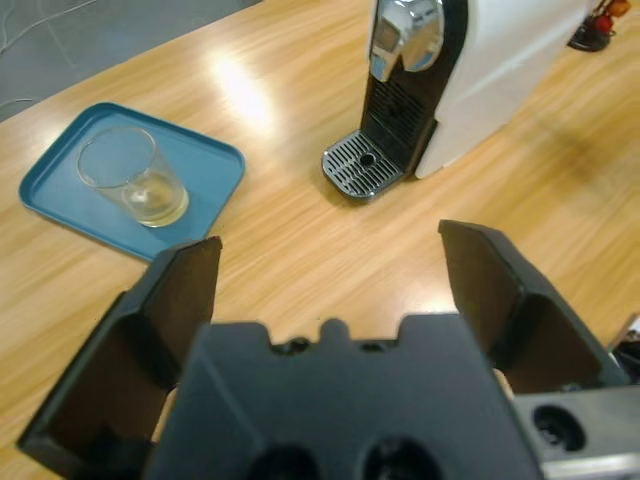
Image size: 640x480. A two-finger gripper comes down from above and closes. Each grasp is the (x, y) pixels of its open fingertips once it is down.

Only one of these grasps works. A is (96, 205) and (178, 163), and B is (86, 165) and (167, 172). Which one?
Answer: A

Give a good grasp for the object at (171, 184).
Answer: [[90, 199], [168, 146]]

